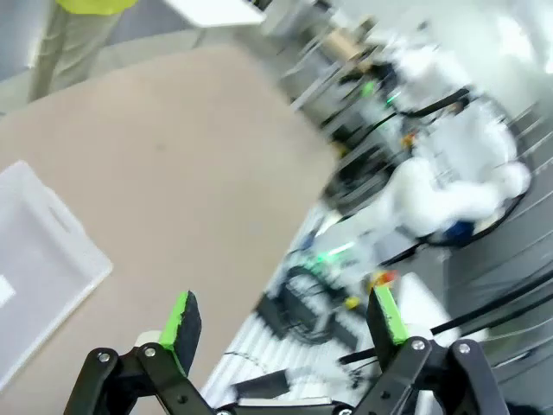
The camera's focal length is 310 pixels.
How far off is the basket seen at column 34, row 258 from whoever took this picture? Tell me briefly. Answer: Roughly 35.3 cm from the viewpoint.
So how far away from us is the surface at column 530, row 264 in this picture? Tell me briefly. Answer: Looks like 232.2 cm.
depth from camera for the surface at column 254, row 104
Tell me briefly. Answer: I'd say 90.7 cm.
farther from camera: the surface at column 323, row 327 than the surface at column 459, row 278? Reply YES or NO. Answer: NO
Who's closer to the camera, the surface at column 203, row 301 or the surface at column 319, row 315? Tell me briefly. Answer: the surface at column 203, row 301
Say how far the basket seen at column 34, row 258 is from the surface at column 319, row 315. Tell me briefly. Answer: About 74.1 cm apart.
